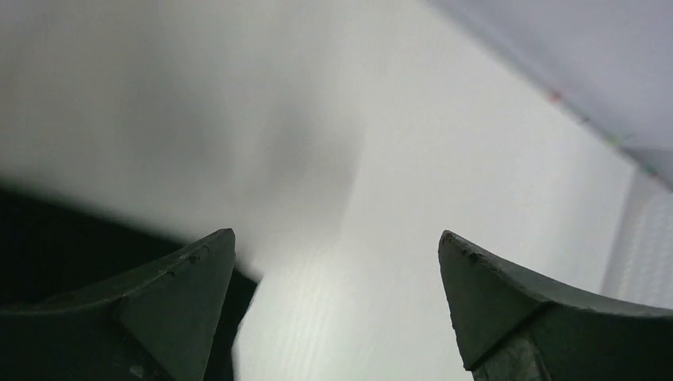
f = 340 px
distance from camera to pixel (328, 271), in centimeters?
Depth: 20.9 cm.
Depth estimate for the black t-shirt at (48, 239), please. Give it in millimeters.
141 mm, roughly.
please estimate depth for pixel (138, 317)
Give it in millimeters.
Looks like 79 mm.
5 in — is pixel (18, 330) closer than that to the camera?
Yes
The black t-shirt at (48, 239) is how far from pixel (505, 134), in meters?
Roughly 0.296 m.
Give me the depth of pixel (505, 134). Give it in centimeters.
Its depth is about 27.4 cm.
